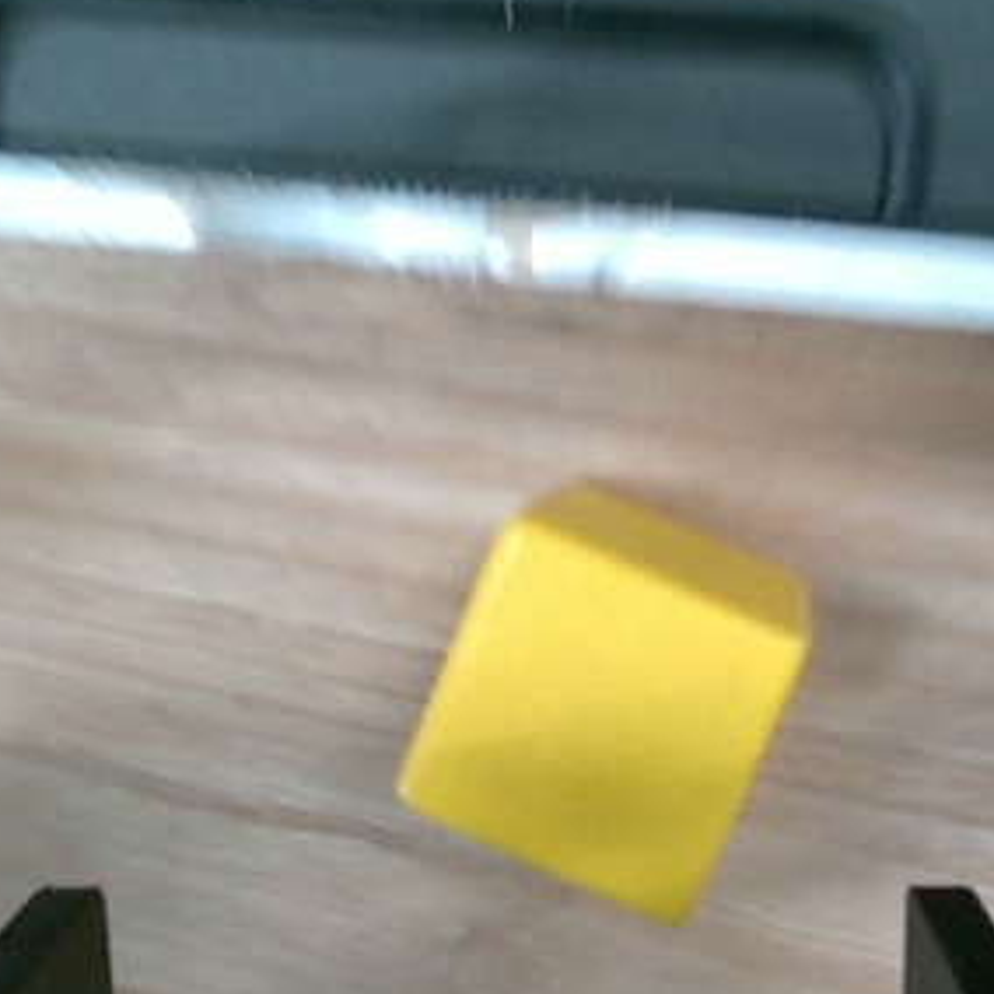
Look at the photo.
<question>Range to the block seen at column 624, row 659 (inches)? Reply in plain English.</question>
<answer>The block seen at column 624, row 659 sits 7.8 inches from the camera.</answer>
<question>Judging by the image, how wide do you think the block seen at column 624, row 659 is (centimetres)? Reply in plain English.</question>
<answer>The width across the block seen at column 624, row 659 works out to 4.8 centimetres.</answer>
